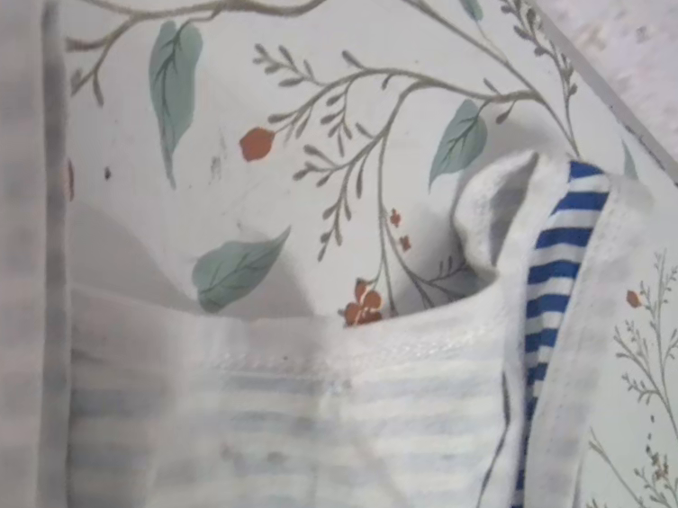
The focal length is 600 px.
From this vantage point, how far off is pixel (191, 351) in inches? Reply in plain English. The camera is separated from pixel (191, 351) by 4.6 in.
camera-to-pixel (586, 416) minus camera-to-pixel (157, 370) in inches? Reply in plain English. The distance from the camera to pixel (586, 416) minus the distance to pixel (157, 370) comes out to 3.6 in.
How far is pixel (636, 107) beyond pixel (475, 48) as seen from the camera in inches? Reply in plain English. The camera's distance to pixel (636, 107) is greater than its distance to pixel (475, 48) by 4.2 in.
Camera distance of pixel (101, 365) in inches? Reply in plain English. Pixel (101, 365) appears at a camera distance of 4.0 in.
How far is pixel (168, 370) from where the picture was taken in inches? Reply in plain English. Pixel (168, 370) lies at roughly 4.4 in from the camera.
